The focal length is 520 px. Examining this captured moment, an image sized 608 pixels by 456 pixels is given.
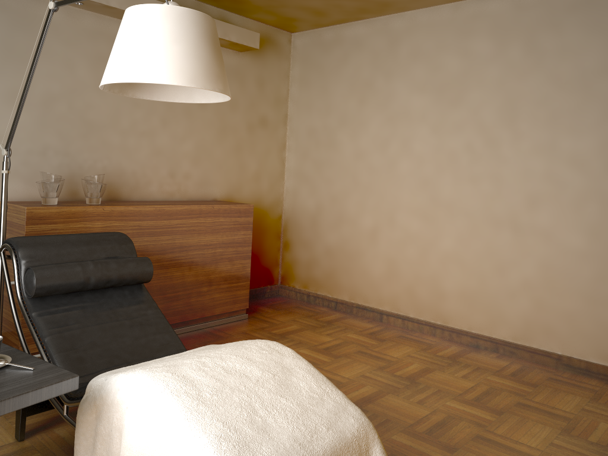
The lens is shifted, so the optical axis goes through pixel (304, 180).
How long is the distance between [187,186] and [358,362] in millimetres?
1886

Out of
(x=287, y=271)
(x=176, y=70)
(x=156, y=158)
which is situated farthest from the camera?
(x=287, y=271)

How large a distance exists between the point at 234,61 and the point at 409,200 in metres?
1.87

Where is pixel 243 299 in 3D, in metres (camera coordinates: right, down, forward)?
(-0.47, 0.92, 4.05)

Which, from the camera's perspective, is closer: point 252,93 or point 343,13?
point 343,13

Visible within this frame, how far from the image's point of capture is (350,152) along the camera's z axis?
4460 mm

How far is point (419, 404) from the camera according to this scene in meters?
2.70

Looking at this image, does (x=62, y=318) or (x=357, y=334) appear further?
(x=357, y=334)

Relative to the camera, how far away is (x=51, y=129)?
335 cm

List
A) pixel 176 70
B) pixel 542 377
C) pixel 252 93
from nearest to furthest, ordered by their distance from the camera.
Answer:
pixel 176 70 → pixel 542 377 → pixel 252 93

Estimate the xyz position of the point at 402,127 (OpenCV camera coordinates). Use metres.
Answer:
(0.78, -0.42, 4.13)

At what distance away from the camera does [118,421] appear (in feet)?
5.31

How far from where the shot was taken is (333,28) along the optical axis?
182 inches

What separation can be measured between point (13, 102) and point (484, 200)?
313 cm

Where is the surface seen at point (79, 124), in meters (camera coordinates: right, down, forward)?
(-1.49, -0.38, 3.49)

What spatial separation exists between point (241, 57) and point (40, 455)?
10.8ft

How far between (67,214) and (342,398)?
6.62 ft

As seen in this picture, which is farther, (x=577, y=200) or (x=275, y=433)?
(x=577, y=200)

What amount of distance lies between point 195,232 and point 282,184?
142 cm

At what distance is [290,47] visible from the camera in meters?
4.94

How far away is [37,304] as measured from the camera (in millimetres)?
2219

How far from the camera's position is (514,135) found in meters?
3.55

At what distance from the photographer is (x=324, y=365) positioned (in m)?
3.18
